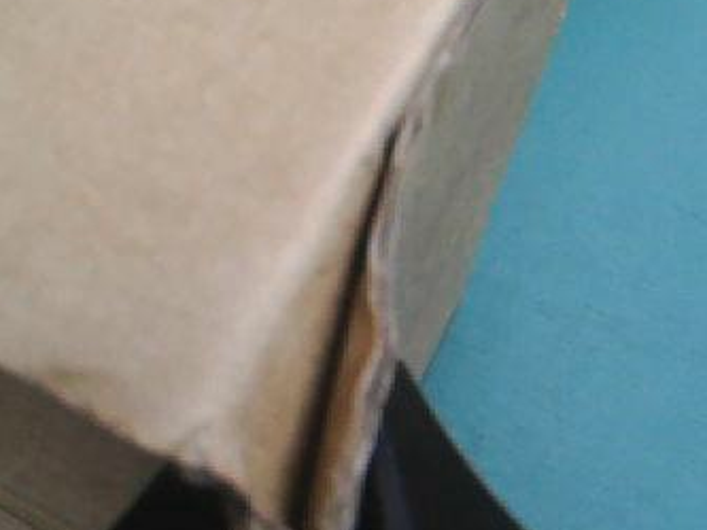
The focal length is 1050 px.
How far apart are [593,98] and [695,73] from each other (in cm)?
2.9

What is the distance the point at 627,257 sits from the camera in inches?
10.98

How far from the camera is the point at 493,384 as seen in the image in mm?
272

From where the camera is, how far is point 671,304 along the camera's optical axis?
10.83 inches

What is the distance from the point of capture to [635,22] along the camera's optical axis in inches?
11.66

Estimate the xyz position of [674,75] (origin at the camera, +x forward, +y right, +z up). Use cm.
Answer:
(29.2, 8.8, 5.3)

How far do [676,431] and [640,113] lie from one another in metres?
0.085

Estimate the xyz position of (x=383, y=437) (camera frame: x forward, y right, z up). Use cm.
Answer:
(10.0, 0.3, -1.6)

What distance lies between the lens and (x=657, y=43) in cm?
29.4

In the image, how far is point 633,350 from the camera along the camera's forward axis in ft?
0.894

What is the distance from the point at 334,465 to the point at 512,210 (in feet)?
0.642

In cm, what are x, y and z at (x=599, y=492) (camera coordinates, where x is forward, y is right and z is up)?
(26.4, 5.9, -5.4)

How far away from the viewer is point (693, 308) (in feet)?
0.902

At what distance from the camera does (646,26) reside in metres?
0.296

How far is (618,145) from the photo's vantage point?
287 mm
